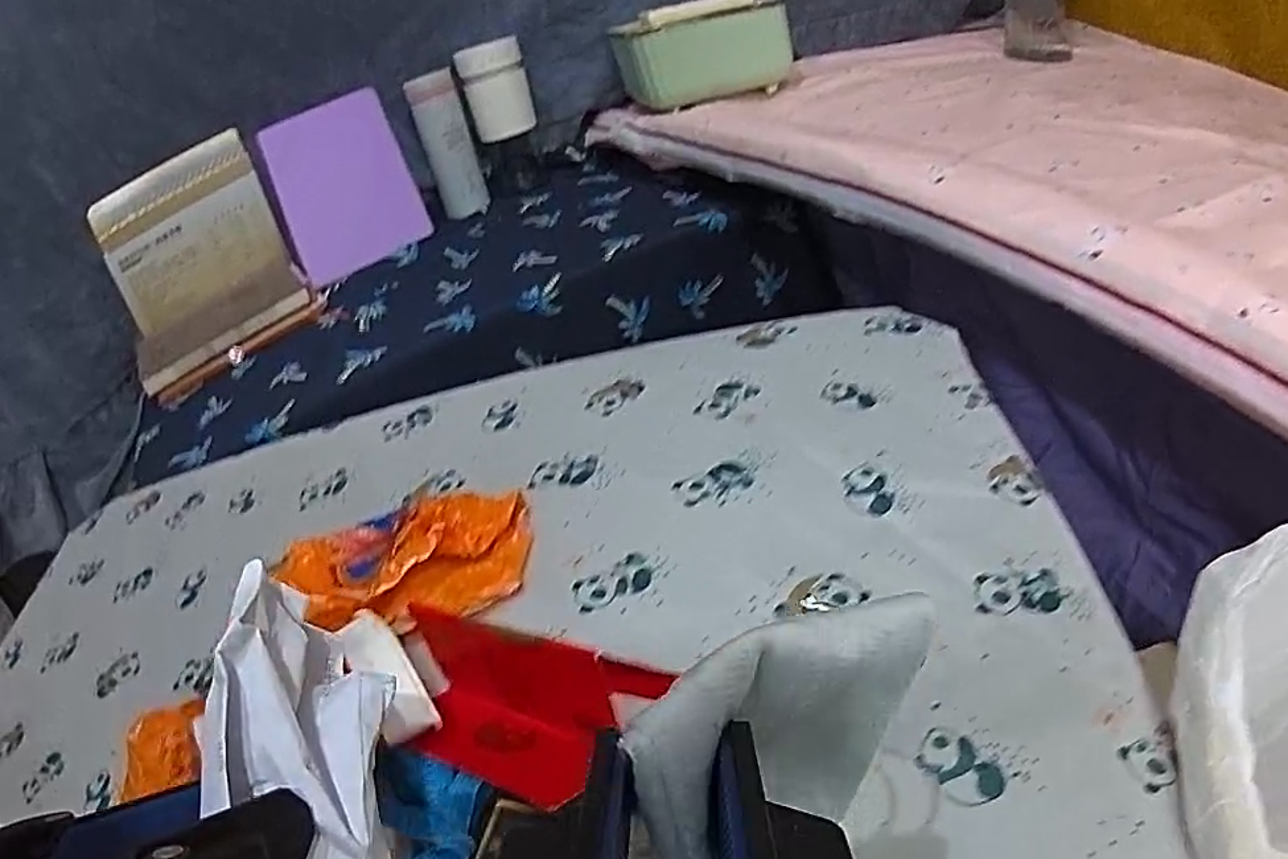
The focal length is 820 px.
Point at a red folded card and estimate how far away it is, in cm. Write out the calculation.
Pixel: (526, 710)
Endpoints: (502, 793), (546, 638)
Apparent size = sqrt((546 - 502)^2 + (793 - 638)^2) = 161 px
Real size: about 5.5 cm
Depth = focal length * real size / apparent size = 820 * 5.5 / 161 = 28.0 cm
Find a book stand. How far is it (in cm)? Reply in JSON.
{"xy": [208, 261], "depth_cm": 80.5}
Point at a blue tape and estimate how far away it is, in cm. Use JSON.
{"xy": [432, 827], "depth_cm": 25.4}
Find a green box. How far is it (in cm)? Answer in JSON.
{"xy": [702, 48], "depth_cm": 78.5}
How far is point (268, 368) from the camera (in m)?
0.722
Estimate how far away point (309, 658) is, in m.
0.210
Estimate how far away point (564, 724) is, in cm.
28.8
